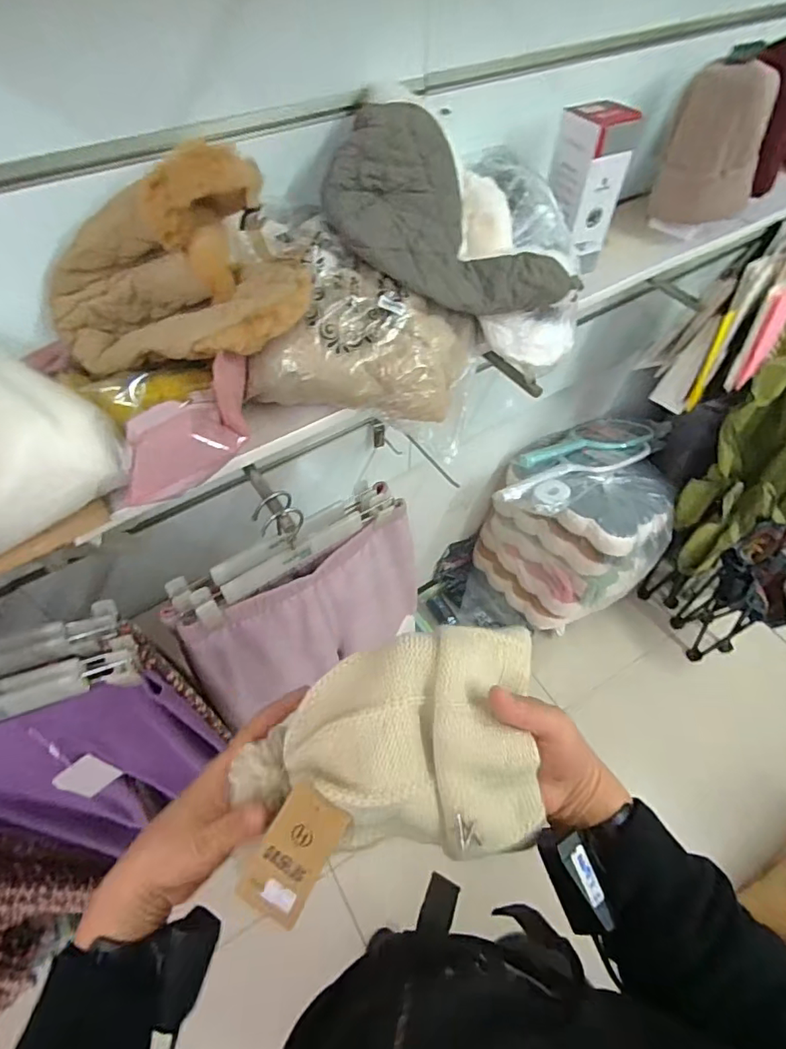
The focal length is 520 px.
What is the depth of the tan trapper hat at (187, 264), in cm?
54.2
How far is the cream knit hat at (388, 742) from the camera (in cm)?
38.6
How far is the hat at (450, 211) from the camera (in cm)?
66.2
